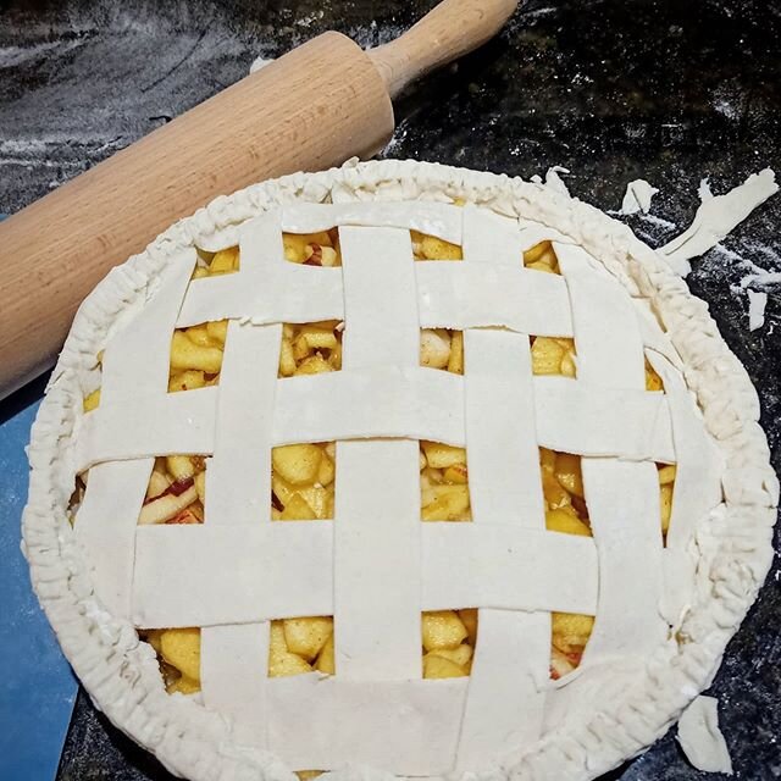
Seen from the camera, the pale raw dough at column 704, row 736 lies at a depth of 60.6 cm.
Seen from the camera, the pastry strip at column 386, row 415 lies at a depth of 53.3 cm.
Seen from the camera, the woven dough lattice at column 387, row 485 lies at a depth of 52.6 cm.
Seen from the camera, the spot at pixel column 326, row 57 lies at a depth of 69.4 cm.
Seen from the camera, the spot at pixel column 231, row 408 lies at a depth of 54.2 cm.
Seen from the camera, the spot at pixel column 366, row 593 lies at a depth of 51.8 cm.
